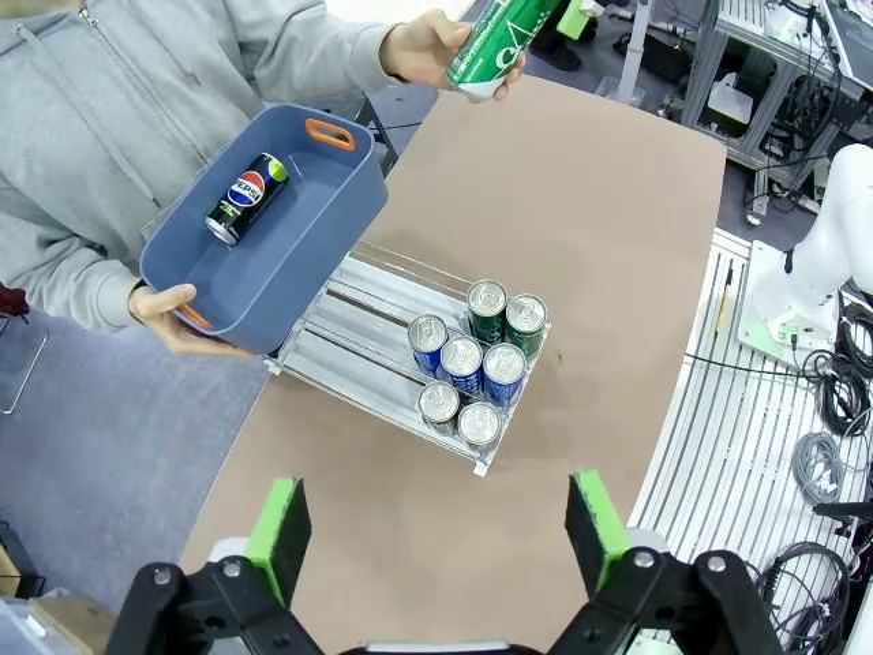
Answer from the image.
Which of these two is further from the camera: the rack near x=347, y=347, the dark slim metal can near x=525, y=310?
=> the rack
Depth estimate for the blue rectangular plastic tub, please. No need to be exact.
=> approx. 589 mm
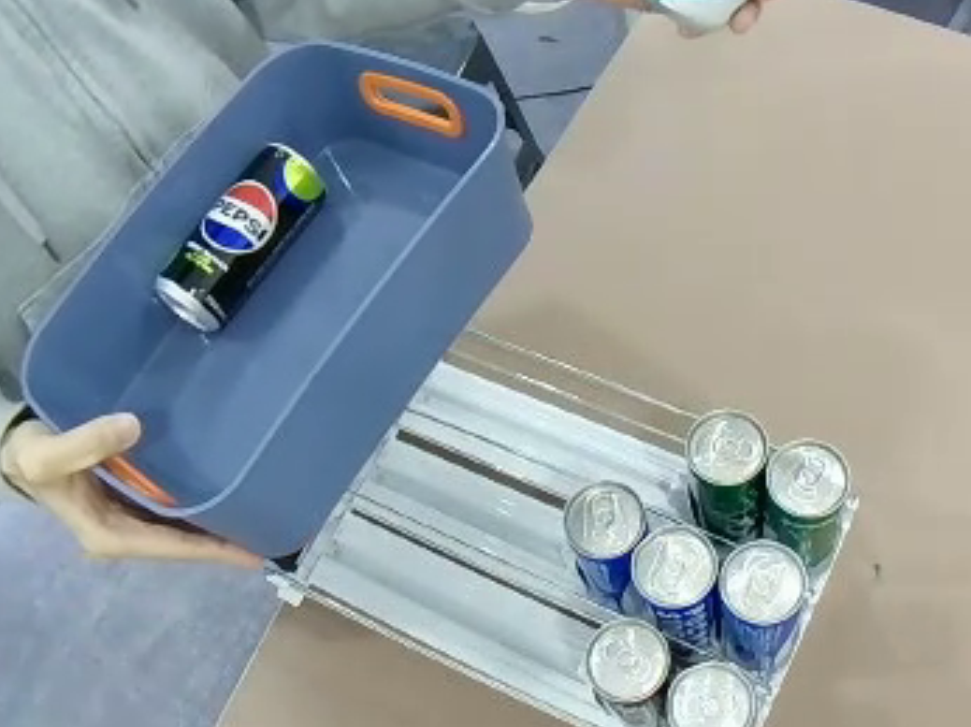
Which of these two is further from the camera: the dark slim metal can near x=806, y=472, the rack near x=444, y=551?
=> the rack
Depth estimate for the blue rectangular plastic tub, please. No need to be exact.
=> approx. 488 mm
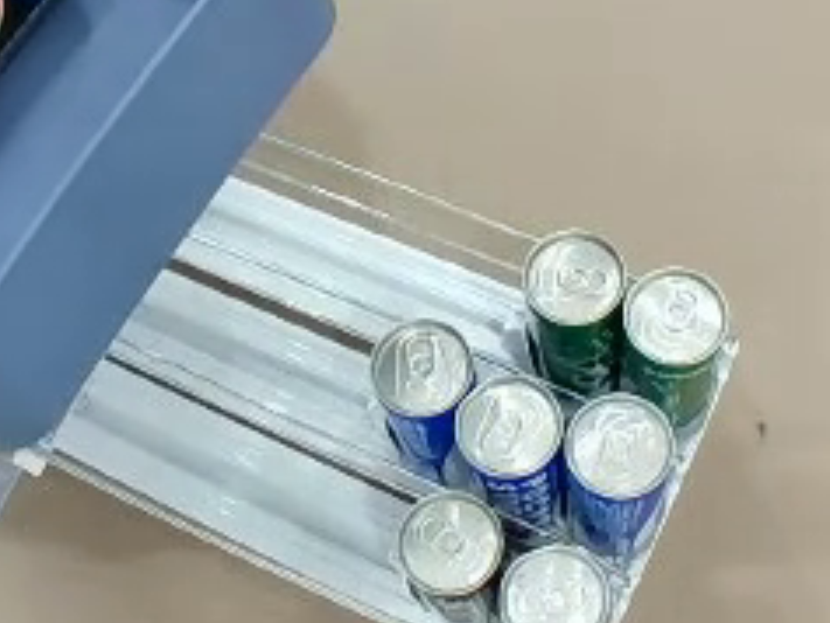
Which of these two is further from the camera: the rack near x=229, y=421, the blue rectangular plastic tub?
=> the rack
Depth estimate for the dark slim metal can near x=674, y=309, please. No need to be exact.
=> approx. 608 mm
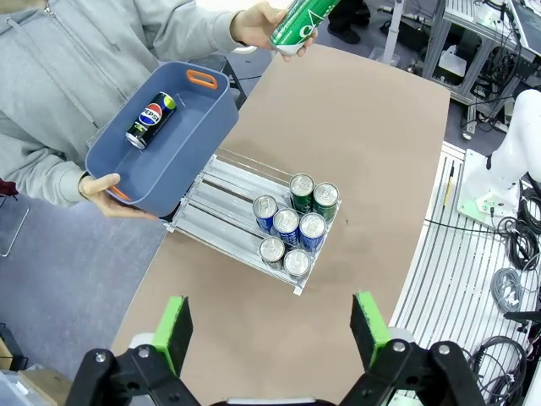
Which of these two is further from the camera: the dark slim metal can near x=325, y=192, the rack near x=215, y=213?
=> the rack
